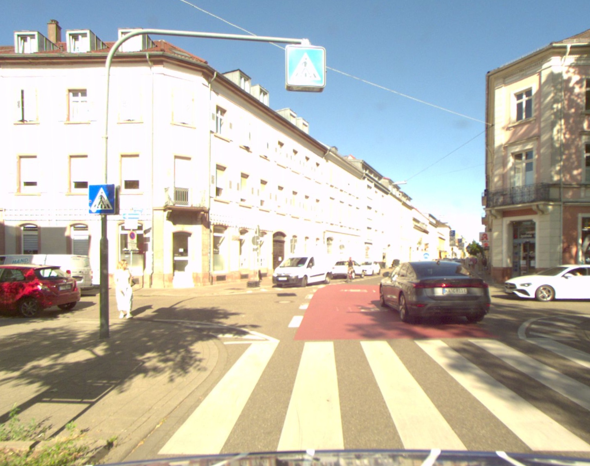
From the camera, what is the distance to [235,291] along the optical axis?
19.1 m

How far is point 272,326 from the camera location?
9036 millimetres

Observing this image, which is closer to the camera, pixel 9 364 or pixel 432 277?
pixel 9 364

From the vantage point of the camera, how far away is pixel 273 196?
27800mm

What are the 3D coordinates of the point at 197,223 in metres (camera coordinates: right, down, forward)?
(-5.35, -0.49, 20.78)

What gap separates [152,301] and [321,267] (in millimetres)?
10308

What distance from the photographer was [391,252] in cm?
6116

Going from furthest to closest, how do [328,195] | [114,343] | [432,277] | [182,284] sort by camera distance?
[328,195]
[182,284]
[432,277]
[114,343]

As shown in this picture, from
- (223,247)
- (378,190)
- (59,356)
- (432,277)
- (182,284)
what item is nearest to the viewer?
(59,356)

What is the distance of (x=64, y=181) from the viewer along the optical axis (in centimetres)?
2049

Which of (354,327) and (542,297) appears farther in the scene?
(542,297)

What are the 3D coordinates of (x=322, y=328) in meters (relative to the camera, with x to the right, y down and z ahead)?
(0.71, 2.40, 9.10)

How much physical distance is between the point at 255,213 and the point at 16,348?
1909cm

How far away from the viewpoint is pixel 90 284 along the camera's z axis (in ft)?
56.3

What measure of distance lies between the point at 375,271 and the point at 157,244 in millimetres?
21789

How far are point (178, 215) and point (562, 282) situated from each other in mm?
17782

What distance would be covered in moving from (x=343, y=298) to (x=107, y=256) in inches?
509

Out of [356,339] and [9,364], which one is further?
[356,339]

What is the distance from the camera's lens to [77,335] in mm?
8294

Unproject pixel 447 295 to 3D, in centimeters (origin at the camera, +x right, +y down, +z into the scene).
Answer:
(312, 128, 735)

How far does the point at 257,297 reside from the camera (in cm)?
1590

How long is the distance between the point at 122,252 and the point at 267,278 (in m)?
9.85

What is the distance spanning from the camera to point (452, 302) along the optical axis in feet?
24.4
